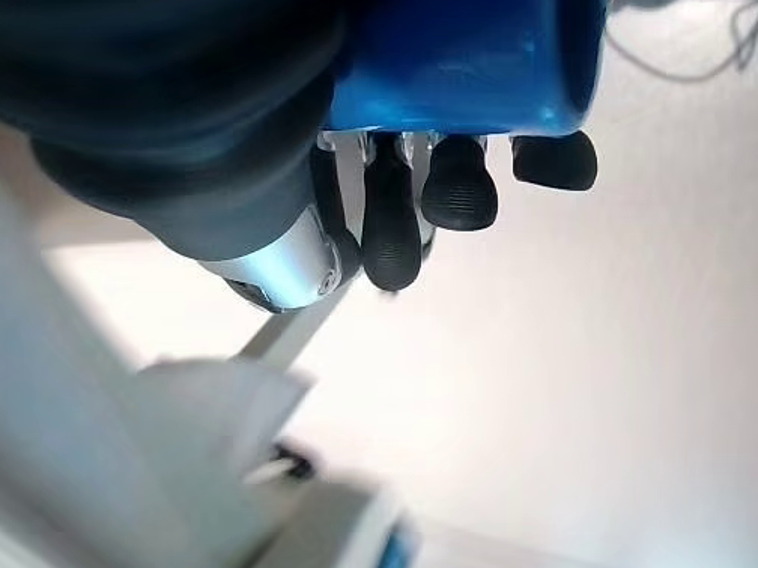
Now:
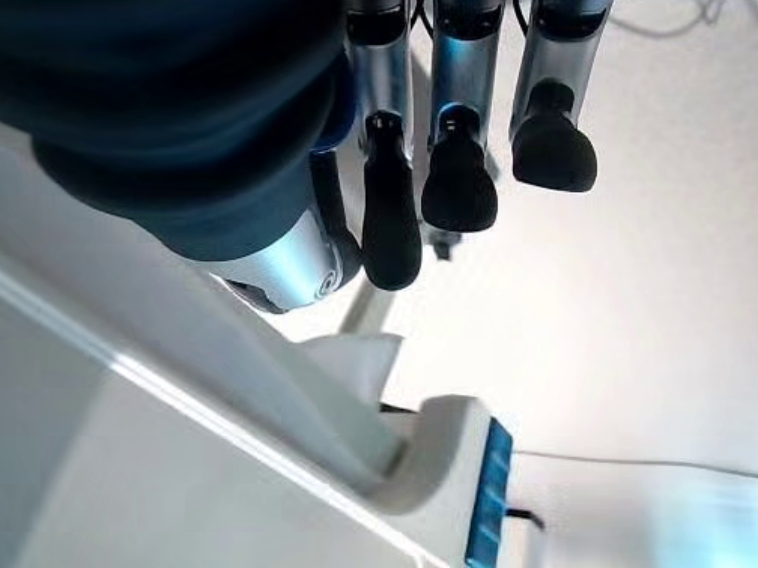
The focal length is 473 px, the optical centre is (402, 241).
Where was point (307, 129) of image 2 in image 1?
on the gripper
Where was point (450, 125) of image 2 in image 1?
moved
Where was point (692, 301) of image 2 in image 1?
[632, 392]
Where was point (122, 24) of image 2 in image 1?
on the gripper
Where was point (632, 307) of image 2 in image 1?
[569, 384]
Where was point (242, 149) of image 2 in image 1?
on the gripper
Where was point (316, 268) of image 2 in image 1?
on the gripper
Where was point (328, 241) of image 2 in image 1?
on the gripper
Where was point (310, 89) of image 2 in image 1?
on the gripper
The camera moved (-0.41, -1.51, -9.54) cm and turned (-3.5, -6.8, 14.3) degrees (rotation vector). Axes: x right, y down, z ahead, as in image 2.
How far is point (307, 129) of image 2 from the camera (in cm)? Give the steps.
Same point in image 1: it moves with the camera, so can't triangulate
Depth by eye ~ 6.8 cm
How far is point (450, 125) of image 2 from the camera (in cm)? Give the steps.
Same point in image 1: it moved, so can't triangulate
Depth by eye ~ 13.8 cm
